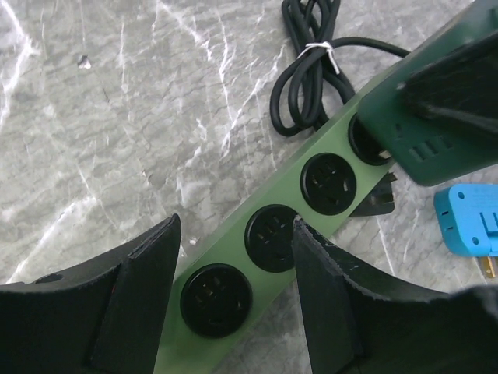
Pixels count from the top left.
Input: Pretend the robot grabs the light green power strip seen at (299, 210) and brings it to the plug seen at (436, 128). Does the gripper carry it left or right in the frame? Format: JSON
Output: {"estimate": "right"}
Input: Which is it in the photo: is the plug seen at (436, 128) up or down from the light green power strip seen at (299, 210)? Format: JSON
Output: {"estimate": "up"}
